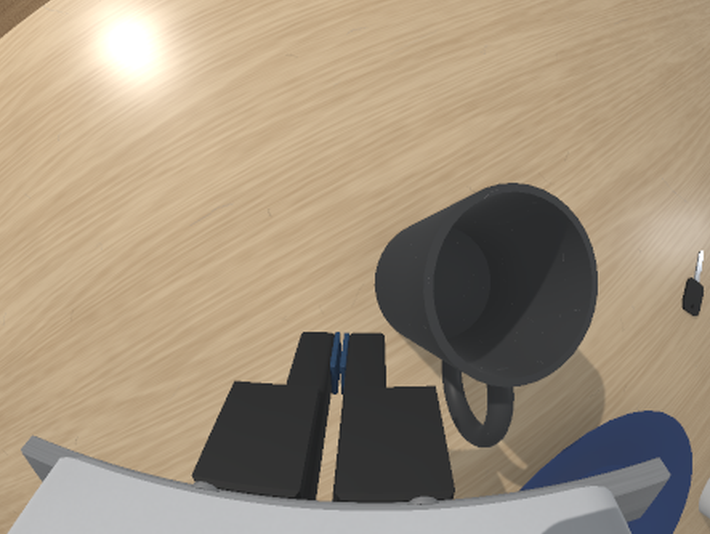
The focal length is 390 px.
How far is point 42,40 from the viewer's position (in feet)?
0.588

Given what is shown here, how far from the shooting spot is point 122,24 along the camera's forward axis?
0.187 meters

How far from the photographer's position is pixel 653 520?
0.699ft

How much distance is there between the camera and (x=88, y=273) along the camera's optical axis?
0.604 feet

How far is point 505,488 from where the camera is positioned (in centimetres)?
20.8

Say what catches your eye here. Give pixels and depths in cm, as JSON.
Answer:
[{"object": "key", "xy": [694, 291], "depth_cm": 22.7}, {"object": "mug", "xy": [492, 295], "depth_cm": 20.0}]

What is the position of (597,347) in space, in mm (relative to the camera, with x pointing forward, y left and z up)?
(217, -155, -55)

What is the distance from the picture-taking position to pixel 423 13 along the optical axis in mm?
209

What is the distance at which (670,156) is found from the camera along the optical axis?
0.758 ft

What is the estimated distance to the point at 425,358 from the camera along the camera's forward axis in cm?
20.4

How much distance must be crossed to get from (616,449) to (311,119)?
0.290m

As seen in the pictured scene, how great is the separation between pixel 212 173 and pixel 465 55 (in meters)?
0.168

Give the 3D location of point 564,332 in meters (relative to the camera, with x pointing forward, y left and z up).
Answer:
(0.128, -0.076, -0.025)

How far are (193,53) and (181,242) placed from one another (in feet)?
0.368

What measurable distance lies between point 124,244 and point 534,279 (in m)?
0.206
